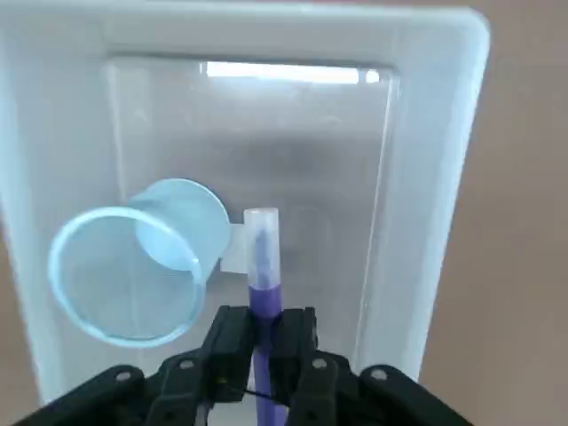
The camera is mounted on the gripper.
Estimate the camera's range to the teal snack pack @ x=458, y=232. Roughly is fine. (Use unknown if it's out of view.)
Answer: unknown
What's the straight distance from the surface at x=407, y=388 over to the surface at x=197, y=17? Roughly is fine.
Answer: 26 centimetres.
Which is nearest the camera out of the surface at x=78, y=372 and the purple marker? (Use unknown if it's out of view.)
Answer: The purple marker.
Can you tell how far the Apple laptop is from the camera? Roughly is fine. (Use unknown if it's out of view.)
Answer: unknown
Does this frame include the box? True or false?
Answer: True.
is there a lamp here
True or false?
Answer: False.
